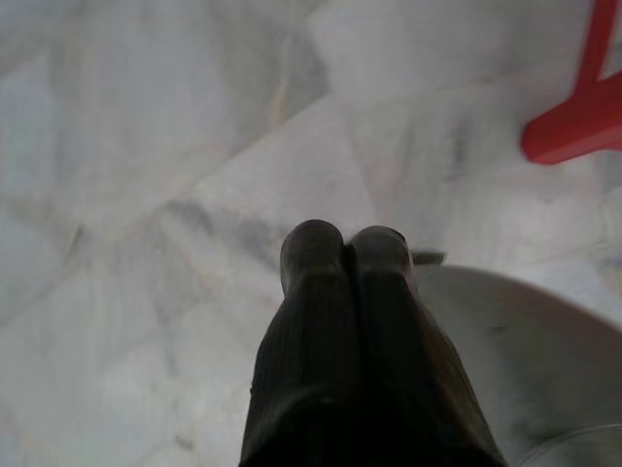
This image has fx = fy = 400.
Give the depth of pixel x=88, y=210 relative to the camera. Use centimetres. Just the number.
65.5
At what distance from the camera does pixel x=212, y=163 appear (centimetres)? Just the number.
64.9
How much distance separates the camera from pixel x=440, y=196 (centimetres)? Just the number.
64.0
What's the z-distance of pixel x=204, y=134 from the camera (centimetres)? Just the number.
65.0
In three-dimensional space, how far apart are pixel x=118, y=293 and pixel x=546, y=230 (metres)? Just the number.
0.709
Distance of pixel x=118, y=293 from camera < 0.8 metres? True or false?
True.
